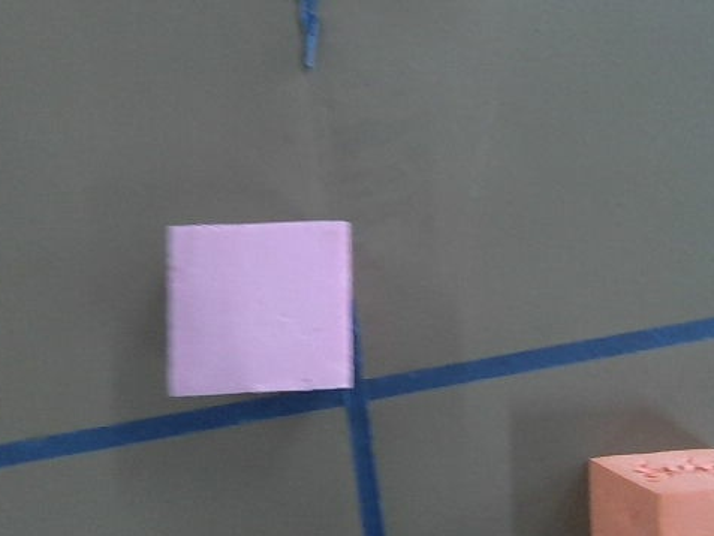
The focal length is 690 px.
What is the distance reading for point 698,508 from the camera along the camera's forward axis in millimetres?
256

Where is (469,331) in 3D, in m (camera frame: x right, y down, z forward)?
(0.050, 0.028, 0.309)

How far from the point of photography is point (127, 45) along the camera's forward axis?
0.970ft

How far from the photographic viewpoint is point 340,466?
0.985 ft

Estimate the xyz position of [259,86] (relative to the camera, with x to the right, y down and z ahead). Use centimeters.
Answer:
(-4.2, -7.8, 30.2)

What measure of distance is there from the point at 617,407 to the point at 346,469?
0.127 m

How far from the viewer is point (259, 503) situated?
29.5 centimetres

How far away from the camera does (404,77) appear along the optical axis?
1.016 ft

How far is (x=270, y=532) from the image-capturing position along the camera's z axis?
29.5 cm

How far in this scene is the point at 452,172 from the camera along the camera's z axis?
1.020 ft

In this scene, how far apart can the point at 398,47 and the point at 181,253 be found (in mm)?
141

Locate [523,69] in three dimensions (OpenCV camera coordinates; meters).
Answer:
(0.075, -0.089, 0.316)

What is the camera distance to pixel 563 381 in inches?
12.35

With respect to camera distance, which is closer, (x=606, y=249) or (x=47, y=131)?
(x=47, y=131)

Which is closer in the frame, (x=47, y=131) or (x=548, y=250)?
(x=47, y=131)

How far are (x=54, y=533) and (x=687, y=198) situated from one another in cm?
31.6

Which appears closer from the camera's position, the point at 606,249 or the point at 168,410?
the point at 168,410

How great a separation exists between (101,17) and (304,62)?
8.6 cm

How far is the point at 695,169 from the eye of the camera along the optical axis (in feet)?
1.066

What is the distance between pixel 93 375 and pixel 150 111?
0.371ft

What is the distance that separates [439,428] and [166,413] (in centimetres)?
11.8
